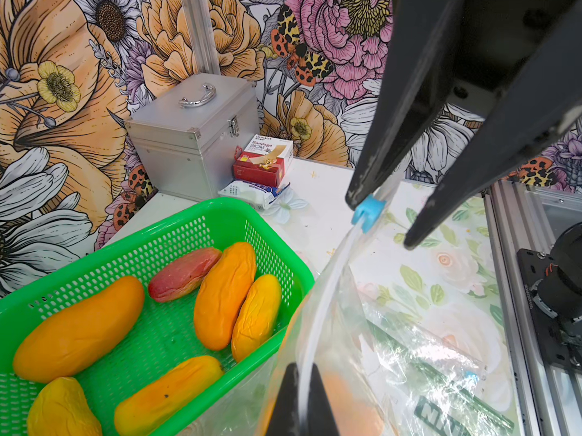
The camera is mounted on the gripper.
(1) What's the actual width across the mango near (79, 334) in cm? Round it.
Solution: Around 8 centimeters
